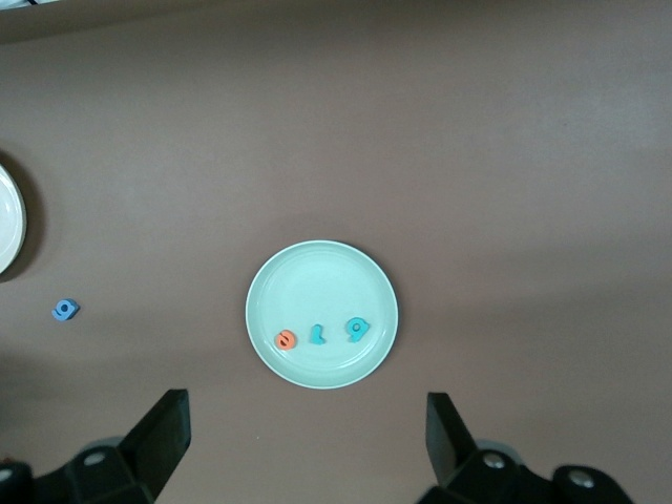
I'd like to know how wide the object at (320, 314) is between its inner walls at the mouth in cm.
19

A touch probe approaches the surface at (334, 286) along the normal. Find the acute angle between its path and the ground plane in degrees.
90

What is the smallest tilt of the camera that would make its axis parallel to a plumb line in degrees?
8

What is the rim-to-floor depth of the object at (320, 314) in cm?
2

